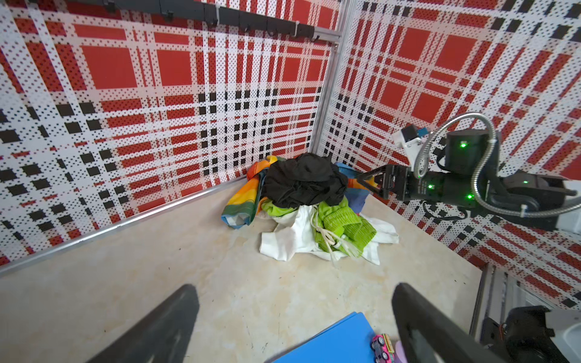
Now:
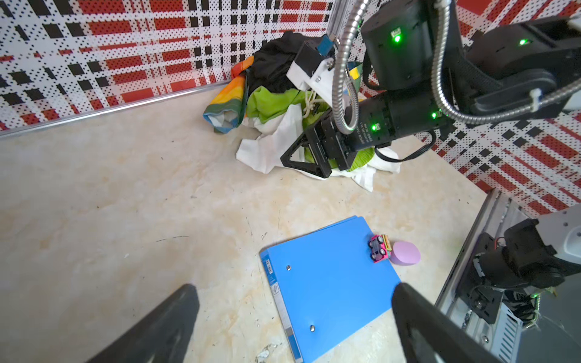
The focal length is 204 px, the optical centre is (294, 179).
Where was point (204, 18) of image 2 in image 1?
[213, 140]
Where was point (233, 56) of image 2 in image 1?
[235, 161]
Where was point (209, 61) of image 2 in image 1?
[215, 168]
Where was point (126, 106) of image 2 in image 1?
[140, 216]
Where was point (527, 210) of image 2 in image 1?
[526, 285]
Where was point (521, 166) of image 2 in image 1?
[504, 241]
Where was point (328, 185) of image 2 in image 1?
[325, 280]
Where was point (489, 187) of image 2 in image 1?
[482, 262]
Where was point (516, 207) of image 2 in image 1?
[514, 283]
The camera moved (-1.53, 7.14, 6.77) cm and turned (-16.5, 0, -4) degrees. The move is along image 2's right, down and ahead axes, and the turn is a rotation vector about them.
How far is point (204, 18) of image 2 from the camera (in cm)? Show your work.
In image 1: (213, 140)
Lens distortion: small, but non-square pixels can throw off triangulation
Depth ≈ 51.0 cm
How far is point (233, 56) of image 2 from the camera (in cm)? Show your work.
In image 1: (235, 161)
Lens distortion: small, but non-square pixels can throw off triangulation
Depth ≈ 63.3 cm
